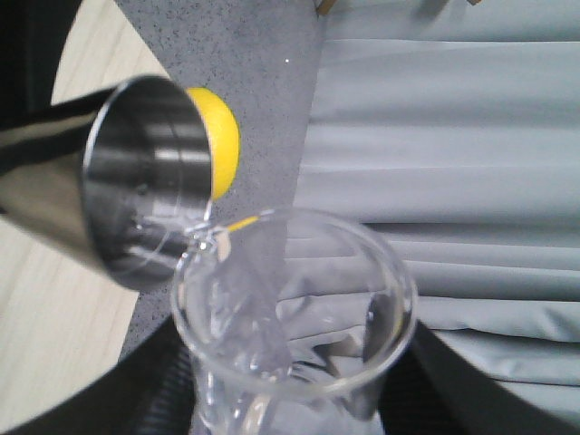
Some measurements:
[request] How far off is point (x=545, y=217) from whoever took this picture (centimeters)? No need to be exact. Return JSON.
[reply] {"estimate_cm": 59}
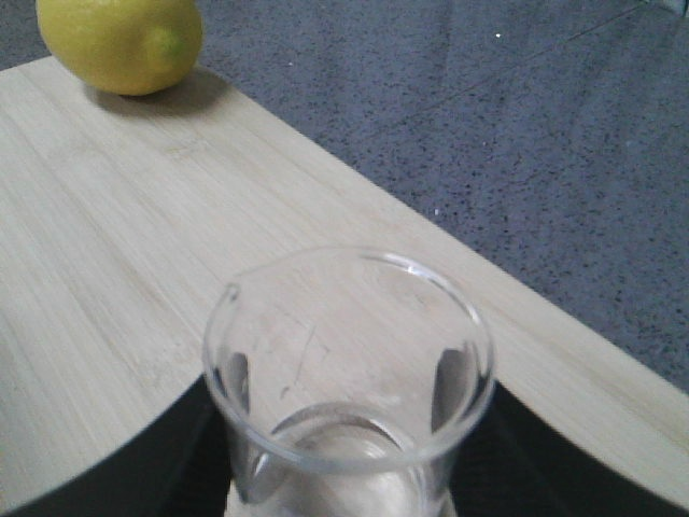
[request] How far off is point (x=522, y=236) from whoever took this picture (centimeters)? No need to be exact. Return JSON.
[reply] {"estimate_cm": 22}
